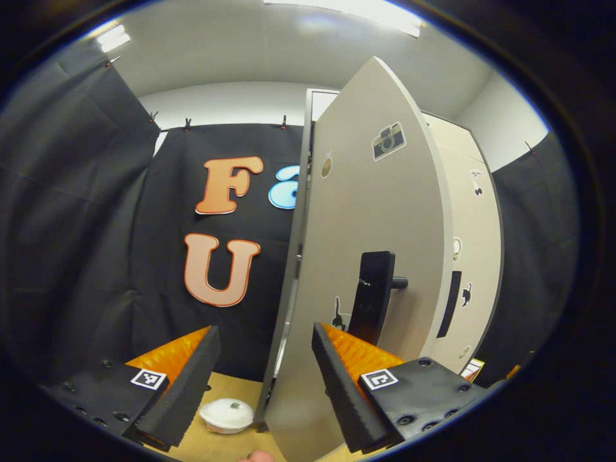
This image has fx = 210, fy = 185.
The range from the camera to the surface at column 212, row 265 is 73 cm.
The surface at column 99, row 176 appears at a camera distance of 41 cm.
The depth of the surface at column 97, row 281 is 41 cm.
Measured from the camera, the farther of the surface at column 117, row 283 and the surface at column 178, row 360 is the surface at column 117, row 283.
